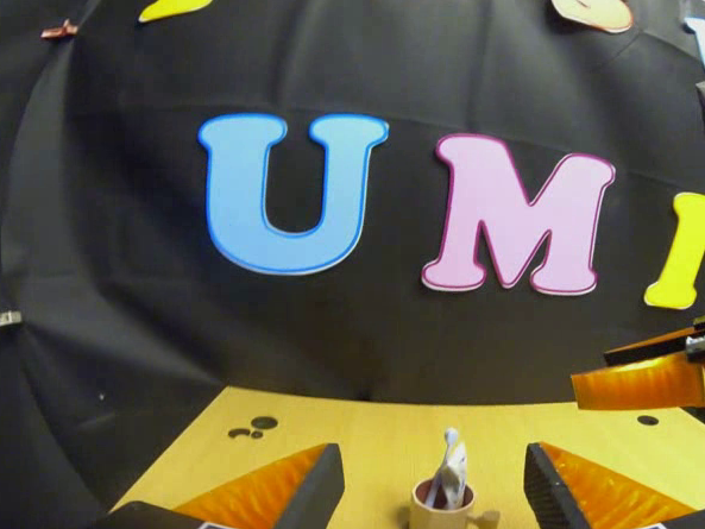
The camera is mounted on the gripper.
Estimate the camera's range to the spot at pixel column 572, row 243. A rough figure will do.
Close to 0.63 m.
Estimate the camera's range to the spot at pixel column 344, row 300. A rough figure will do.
Close to 0.70 m.
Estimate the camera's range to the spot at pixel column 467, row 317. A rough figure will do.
Close to 0.69 m.
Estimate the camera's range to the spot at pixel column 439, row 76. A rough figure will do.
Close to 0.59 m.
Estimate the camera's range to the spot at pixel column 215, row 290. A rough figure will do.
Close to 0.72 m.
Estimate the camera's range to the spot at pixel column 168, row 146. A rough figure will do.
Close to 0.63 m.
